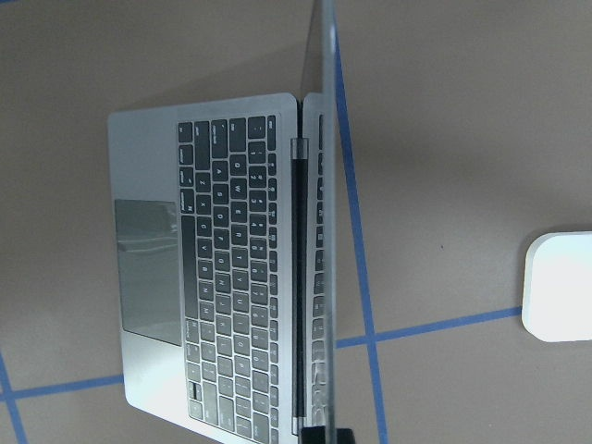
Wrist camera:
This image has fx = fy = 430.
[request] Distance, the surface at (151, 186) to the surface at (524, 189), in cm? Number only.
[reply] 38.4
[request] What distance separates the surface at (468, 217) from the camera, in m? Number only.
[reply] 0.451
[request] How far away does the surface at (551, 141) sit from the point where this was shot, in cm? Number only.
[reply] 44.2
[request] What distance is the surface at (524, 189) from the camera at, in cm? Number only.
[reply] 44.9
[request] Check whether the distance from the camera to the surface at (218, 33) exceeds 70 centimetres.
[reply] No
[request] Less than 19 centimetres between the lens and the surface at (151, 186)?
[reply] No
